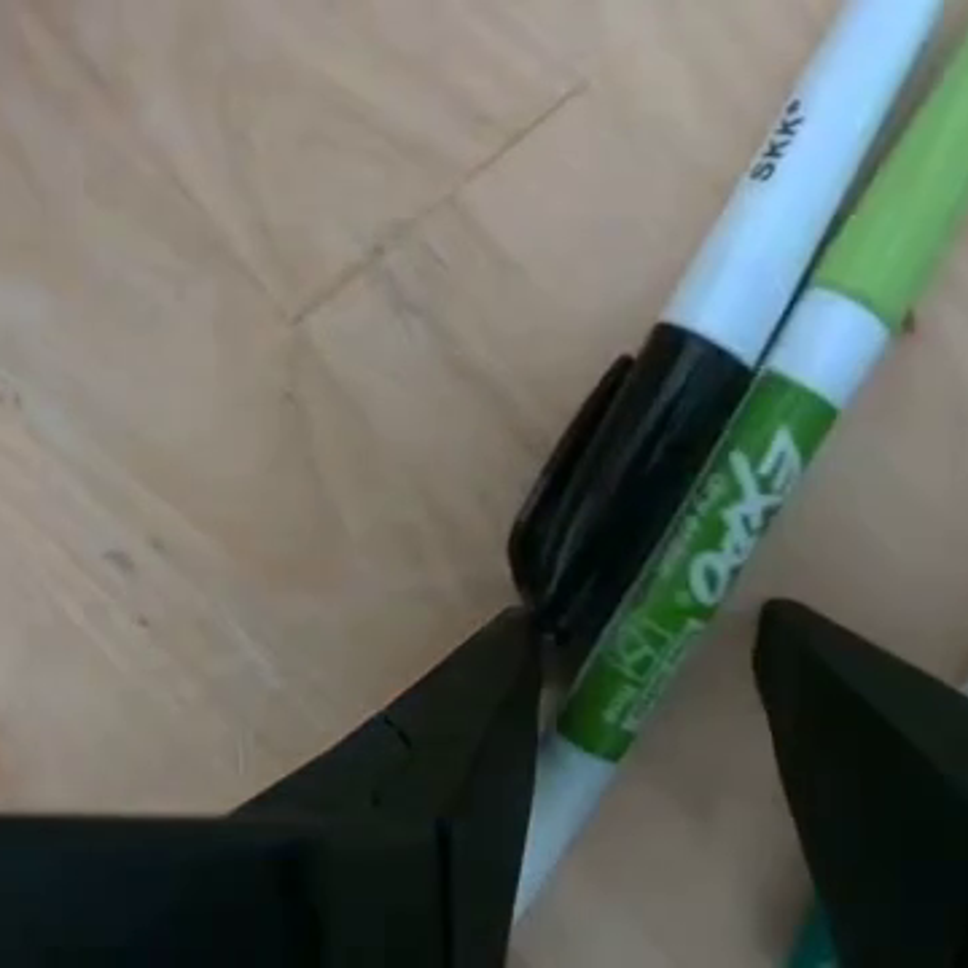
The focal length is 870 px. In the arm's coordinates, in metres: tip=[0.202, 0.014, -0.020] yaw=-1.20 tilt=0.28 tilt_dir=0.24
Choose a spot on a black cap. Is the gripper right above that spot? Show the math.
Black cap: at (638, 471)
Spot straight below the gripper: (645, 636)
Offset right in the picture ~ -0.003 m
Offset up in the picture ~ 0.022 m
Picture right, in the arm's axes = (cos(yaw), sin(yaw)) = (cos(-1.20), sin(-1.20)) = (0.362, -0.932)
Picture up, in the arm's axes = (-sin(yaw), cos(yaw)) = (0.932, 0.362)
Move = offset right * picture right + offset up * picture up = -0.003 * (0.362, -0.932) + 0.022 * (0.932, 0.362) = (0.019, 0.011) m
Target = tip + move = (0.202, 0.014) + (0.019, 0.011) = (0.221, 0.025) m
Distance to move = sqrt(0.019**2 + 0.011**2) = 0.022 m
Lined up (within 0.02 m)? 0.022 >= 0.02, so no
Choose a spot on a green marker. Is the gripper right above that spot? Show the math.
Green marker: at (767, 506)
Spot straight below the gripper: (645, 636)
Offset right in the picture ~ 0.010 m
Offset up in the picture ~ 0.018 m
Picture right, in the arm's axes = (cos(yaw), sin(yaw)) = (cos(-1.20), sin(-1.20)) = (0.362, -0.932)
Picture up, in the arm's axes = (-sin(yaw), cos(yaw)) = (0.932, 0.362)
Move = offset right * picture right + offset up * picture up = 0.010 * (0.362, -0.932) + 0.018 * (0.932, 0.362) = (0.020, -0.003) m
Target = tip + move = (0.202, 0.014) + (0.020, -0.003) = (0.222, 0.011) m
Distance to move = sqrt(0.020**2 + (-0.003)**2) = 0.02022 m
Lined up (within 0.02 m)? 0.02022 >= 0.02, so no
